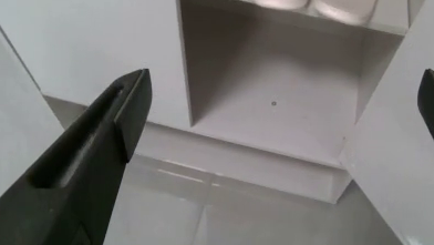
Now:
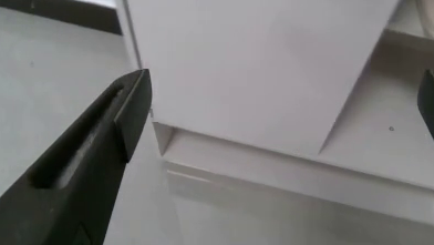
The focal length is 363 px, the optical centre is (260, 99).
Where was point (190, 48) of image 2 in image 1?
[33, 13]
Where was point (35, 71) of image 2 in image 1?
out of view
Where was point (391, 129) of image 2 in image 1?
[273, 104]
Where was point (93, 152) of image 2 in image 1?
on the gripper
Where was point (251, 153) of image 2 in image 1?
[155, 130]
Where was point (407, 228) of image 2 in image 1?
[303, 206]
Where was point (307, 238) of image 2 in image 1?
[199, 212]
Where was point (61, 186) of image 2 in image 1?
on the gripper
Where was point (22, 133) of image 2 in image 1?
out of view
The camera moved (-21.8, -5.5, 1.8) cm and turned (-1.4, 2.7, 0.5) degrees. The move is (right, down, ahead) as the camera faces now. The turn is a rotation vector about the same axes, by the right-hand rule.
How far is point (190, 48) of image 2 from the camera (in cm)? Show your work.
Same point in image 1: (33, 13)
Lens distortion: small
Corrected for the turn = (33, 13) rotated by (1.4, -2.7, -0.5) degrees = (6, 3)
Shift in x = 6 - 190 = -184 px
Pixels from centre = 6 - 260 = -254 px
Depth = (focal length · move right - pixels from centre · move ahead) / shift = (363 · (-21.8) - (-254) · 1.8) / (-184) = (-7913.4 - (-457.2)) / (-184) = -7456.2 / (-184) = 40.5 cm
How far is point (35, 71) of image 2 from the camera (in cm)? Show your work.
Same point in image 1: out of view, so can't triangulate
Depth by eye ≈ 75.7 cm
